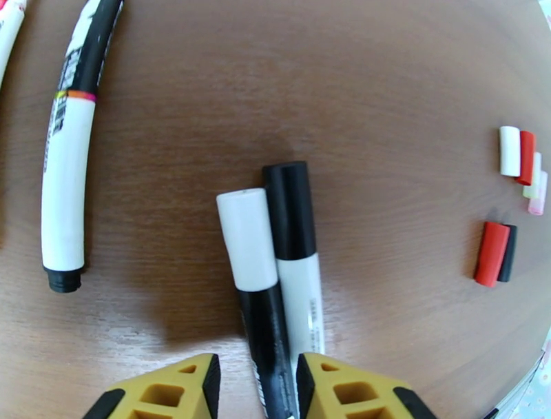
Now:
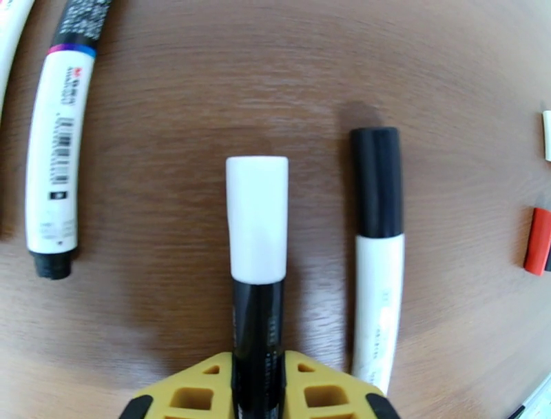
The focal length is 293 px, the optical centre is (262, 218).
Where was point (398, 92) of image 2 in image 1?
[327, 123]
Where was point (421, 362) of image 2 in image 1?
[362, 366]
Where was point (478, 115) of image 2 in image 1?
[417, 138]
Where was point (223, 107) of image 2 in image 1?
[168, 147]
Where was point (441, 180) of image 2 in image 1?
[371, 202]
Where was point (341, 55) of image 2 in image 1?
[274, 94]
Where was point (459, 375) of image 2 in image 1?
[408, 380]
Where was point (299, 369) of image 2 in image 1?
on the gripper
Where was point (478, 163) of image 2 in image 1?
[414, 184]
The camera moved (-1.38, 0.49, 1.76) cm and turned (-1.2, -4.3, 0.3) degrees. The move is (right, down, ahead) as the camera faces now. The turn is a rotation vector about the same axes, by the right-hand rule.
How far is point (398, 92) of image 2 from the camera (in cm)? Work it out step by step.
Match in image 1: (327, 123)
Lens distortion: too large to triangulate
Depth by eye ≈ 8.3 cm
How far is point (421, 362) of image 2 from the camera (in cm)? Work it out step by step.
Match in image 1: (362, 366)
Lens distortion: too large to triangulate
Depth by eye ≈ 10.7 cm
